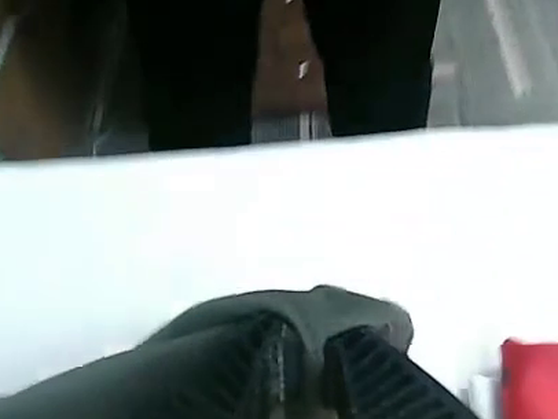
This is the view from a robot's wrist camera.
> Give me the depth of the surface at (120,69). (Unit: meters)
1.645 meters from the camera.
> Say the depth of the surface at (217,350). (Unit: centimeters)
Around 11.6 centimeters.
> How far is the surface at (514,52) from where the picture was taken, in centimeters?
It's about 145.7 centimeters away.
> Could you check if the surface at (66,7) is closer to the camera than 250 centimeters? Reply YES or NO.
YES
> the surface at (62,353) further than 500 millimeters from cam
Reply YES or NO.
NO
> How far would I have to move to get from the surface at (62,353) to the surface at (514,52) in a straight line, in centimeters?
Estimated: 138.9 centimeters.
